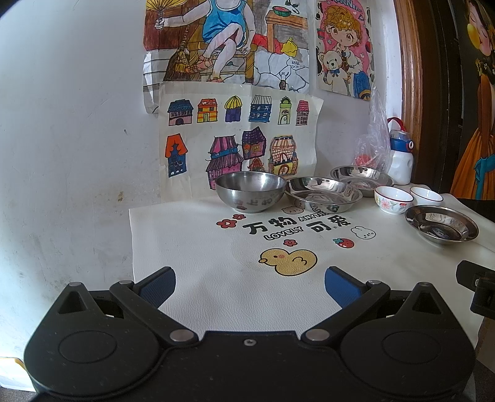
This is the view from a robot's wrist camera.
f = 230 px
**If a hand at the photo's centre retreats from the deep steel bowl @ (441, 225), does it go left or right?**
left

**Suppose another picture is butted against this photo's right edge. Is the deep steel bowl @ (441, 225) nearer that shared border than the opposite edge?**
yes

